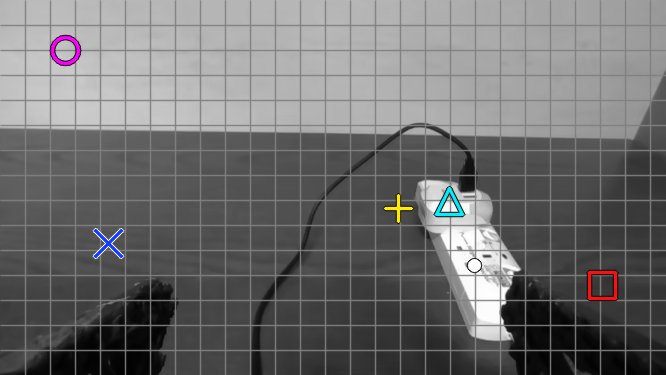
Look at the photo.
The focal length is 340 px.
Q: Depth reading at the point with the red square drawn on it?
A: Somewhere near 31 cm.
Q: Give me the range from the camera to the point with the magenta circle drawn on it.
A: Roughly 54 cm from the viewpoint.
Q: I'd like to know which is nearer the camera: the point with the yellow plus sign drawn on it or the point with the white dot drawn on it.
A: The point with the white dot drawn on it is nearer the lens.
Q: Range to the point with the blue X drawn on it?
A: I'd say 36 cm.
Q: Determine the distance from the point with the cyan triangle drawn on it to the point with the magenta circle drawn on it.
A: Roughly 63 cm.
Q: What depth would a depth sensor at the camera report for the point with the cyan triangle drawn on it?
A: 33 cm or so.
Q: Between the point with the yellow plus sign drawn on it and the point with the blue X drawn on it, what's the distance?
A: Estimated: 33 cm.
